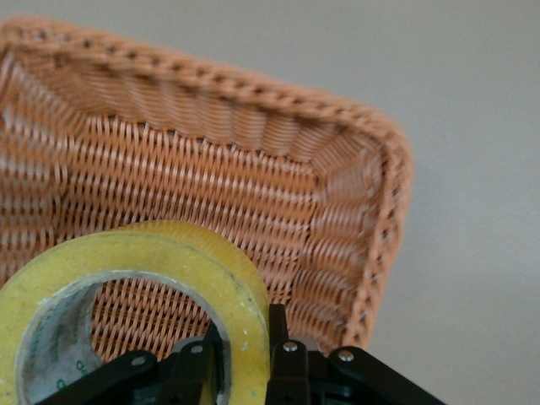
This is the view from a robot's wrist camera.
The camera is separated from point [290, 126] by 19.7 cm.
The z-distance from the camera to point [442, 17] is 24.4 cm.
The distance from the camera to point [428, 337] is 24.9 cm.
Along the camera's viewing axis, point [130, 386] is 10.1 cm out.
